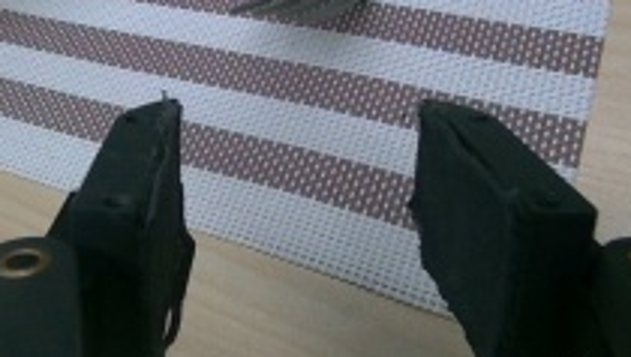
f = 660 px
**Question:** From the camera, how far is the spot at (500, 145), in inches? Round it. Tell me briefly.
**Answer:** The spot at (500, 145) sits 3 in from the camera.

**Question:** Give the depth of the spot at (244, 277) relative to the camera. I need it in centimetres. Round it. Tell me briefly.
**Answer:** In this image, the depth of the spot at (244, 277) is roughly 14 cm.

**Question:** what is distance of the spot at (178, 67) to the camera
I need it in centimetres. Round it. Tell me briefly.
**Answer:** The range from the camera to the spot at (178, 67) is 17 cm.

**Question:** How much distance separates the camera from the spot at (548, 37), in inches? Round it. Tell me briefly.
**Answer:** From where the picture was taken, the spot at (548, 37) is about 6 in away.

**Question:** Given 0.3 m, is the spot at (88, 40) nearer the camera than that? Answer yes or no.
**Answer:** Yes

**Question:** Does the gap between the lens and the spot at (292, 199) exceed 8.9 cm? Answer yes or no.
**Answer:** Yes

